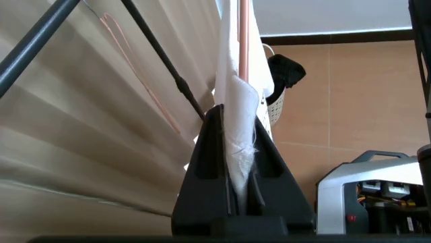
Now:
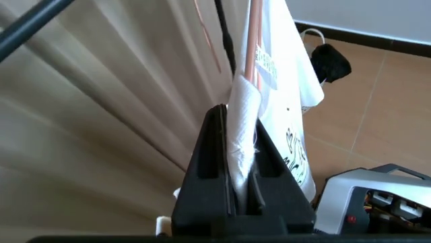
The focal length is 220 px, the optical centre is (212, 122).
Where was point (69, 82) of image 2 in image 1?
[15, 180]
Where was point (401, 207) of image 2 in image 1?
[390, 189]
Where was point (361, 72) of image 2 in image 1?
[313, 70]
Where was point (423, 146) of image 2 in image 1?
[388, 123]
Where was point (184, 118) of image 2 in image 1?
[160, 165]
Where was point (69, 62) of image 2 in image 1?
[9, 160]
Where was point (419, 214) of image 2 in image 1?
[408, 192]
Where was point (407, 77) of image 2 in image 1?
[353, 64]
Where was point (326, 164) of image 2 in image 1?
[310, 166]
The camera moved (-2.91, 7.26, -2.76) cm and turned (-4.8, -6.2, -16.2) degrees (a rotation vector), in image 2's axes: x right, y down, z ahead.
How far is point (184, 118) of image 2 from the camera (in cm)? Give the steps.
Same point in image 1: (160, 165)
Lens distortion: small
With the camera's turn undone = (160, 165) rotated by (4.8, 6.2, 16.2) degrees = (178, 133)
Parallax in y = 133 - 118 = 15 px
Pixels from centre = 133 - 122 = 11 px
Depth = (focal length * move down - pixels from centre * move ahead) / parallax = (220 * 7.26 - 11 * (-2.76)) / 15 = (1597.2 - (-30.36)) / 15 = 1627.56 / 15 = 108.5 cm
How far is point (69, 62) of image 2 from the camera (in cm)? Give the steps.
Same point in image 1: (9, 160)
Lens distortion: small
With the camera's turn undone = (9, 160) rotated by (4.8, 6.2, 16.2) degrees = (49, 89)
Parallax in y = 89 - 62 = 27 px
Pixels from centre = 89 - 122 = -33 px
Depth = (focal length * move down - pixels from centre * move ahead) / parallax = (220 * 7.26 - (-33) * (-2.76)) / 27 = (1597.2 - 91.08) / 27 = 1506.12 / 27 = 55.8 cm
